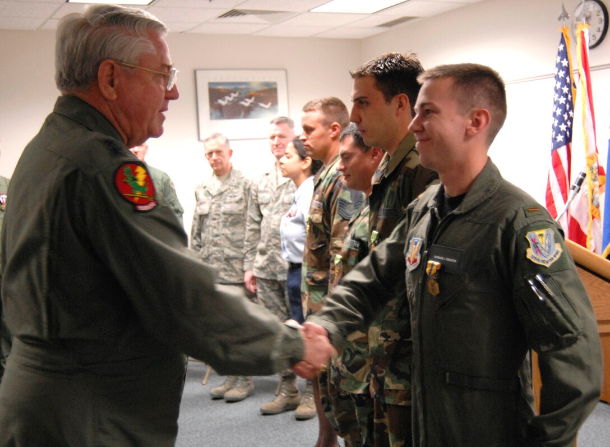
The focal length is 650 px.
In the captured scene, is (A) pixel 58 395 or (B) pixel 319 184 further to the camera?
(B) pixel 319 184

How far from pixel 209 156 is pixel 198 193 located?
12.3 inches

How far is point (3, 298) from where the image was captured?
1.46 meters

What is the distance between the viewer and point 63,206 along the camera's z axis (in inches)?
52.9

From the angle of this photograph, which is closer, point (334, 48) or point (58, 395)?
point (58, 395)

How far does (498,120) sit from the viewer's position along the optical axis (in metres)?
1.72

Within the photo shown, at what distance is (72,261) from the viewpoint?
4.46 feet

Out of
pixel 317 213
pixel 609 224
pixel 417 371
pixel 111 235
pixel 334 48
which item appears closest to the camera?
pixel 111 235

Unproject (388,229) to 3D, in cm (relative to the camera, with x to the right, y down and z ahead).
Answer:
(27, 2, 212)

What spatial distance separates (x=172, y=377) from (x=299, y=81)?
645 centimetres

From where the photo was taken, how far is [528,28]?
219 inches

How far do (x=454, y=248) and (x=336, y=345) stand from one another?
1.59ft

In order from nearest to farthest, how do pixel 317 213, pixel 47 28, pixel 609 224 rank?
pixel 317 213
pixel 609 224
pixel 47 28

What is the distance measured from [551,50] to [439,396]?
4539 mm

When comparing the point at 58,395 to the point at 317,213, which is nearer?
the point at 58,395

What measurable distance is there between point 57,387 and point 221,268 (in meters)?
3.45

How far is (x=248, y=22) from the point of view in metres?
6.59

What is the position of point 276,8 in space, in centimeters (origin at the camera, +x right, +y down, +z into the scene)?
(-27, -199, 599)

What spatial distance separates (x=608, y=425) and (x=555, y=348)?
2648 mm

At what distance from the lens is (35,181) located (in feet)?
4.55

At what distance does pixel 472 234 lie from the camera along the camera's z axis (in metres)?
1.57

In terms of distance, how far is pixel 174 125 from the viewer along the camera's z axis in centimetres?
706

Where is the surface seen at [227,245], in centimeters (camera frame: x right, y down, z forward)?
(-57, 17, 483)
